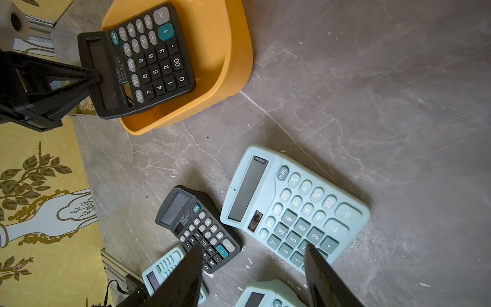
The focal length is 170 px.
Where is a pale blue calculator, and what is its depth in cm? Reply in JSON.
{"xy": [282, 203], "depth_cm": 21.2}
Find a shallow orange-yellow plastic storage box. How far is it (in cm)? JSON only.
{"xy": [213, 22], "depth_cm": 23.9}
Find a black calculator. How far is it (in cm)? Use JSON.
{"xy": [137, 54], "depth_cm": 24.4}
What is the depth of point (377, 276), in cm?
19.3
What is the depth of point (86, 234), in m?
0.65
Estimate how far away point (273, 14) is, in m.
0.20
